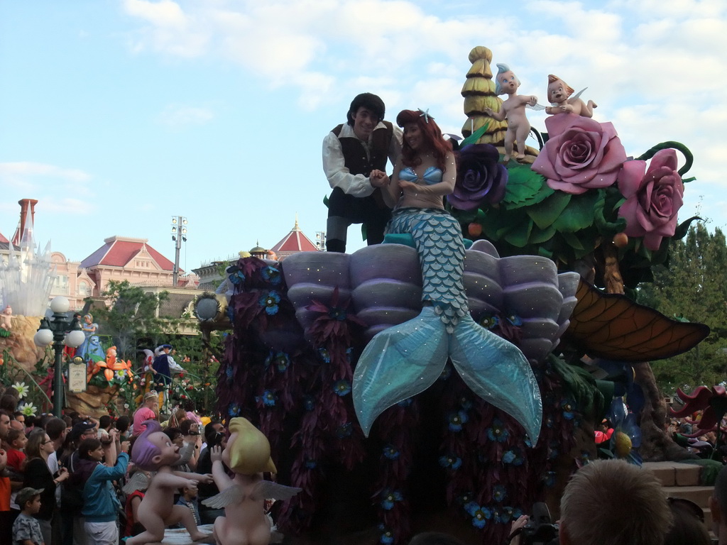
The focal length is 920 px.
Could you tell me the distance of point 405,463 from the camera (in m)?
6.08

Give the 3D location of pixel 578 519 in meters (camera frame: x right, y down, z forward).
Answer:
(0.55, 0.63, 2.34)

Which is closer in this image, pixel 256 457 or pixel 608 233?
pixel 256 457

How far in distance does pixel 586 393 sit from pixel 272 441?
2.64 metres

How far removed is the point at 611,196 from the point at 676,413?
2493 mm

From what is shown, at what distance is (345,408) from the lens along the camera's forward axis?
6.03m

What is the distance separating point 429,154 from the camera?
6574 mm

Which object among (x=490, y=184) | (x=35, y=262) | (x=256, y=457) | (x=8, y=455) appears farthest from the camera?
(x=35, y=262)

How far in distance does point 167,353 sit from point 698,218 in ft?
41.7

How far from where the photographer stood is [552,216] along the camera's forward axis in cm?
1020

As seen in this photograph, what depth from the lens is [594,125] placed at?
10352 millimetres

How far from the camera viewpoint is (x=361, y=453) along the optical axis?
606 centimetres

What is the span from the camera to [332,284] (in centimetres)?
623

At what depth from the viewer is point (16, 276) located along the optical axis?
2722 cm

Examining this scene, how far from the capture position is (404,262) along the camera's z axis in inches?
245

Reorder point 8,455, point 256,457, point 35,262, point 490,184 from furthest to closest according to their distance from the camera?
point 35,262, point 490,184, point 8,455, point 256,457

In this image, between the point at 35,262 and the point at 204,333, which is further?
the point at 35,262

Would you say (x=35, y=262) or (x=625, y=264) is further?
(x=35, y=262)

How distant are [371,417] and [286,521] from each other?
1112 mm

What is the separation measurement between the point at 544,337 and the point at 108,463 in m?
3.48

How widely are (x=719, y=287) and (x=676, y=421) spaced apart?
11.4 meters

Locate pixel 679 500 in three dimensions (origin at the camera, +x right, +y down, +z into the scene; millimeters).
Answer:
(956, 690, 2773)

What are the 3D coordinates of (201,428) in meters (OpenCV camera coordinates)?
(-2.20, 2.13, 12.48)
